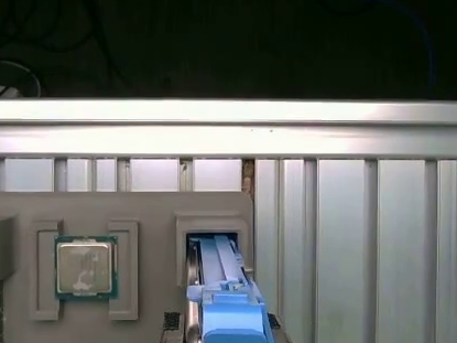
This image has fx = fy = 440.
Q1. If the image were rotated 90 degrees clockwise, would the processor chip at (86, 267) be above or below the disk?
A1. above

Q2. If this photo were flipped top to bottom, would the processor chip at (86, 267) appear to the right or left of the disk?
A2. left

Q3. To touch the disk, would the camera have to travel farther than the processor chip at (86, 267) is from it?
A3. no

